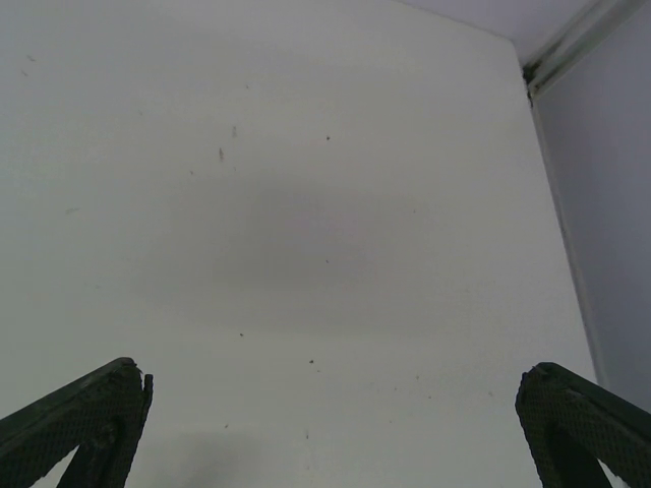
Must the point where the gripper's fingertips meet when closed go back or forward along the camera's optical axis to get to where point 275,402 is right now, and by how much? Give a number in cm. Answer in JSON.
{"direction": "forward", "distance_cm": 13.2}

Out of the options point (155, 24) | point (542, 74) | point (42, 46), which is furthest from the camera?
point (542, 74)

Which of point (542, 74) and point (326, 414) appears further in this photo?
point (542, 74)

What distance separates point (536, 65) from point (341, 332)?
15.62 inches

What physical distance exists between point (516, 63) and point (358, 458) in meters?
0.435

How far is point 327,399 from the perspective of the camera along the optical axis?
23.8 cm

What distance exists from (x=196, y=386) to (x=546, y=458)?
0.182 m

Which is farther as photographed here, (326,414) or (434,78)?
(434,78)

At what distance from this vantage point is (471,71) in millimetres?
411

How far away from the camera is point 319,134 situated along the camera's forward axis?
0.314 meters

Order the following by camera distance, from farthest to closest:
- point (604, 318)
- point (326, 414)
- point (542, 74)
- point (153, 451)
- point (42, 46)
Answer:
1. point (542, 74)
2. point (604, 318)
3. point (42, 46)
4. point (326, 414)
5. point (153, 451)

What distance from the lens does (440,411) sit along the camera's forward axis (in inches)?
10.17

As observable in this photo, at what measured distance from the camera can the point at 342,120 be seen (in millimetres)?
328

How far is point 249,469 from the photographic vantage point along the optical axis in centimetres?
21.1

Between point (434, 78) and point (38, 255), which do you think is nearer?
point (38, 255)

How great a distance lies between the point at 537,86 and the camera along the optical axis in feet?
1.504

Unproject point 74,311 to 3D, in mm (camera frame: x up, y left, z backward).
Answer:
(-36, 136, -213)

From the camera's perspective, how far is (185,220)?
9.93 inches

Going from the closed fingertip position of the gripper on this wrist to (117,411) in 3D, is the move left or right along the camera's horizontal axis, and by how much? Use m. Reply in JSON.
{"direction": "left", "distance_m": 0.045}

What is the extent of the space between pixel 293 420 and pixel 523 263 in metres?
0.229

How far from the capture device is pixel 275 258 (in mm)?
262

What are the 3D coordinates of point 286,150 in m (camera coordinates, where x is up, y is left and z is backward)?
(0.071, 0.031, -0.298)

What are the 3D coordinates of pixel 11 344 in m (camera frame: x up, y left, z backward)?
(-0.050, 0.159, -0.198)

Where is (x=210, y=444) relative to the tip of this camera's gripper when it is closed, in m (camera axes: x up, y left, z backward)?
(-0.073, 0.062, -0.113)

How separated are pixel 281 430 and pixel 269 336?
0.175ft

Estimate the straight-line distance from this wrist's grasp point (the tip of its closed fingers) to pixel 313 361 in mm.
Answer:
153

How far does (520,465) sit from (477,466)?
0.112 ft
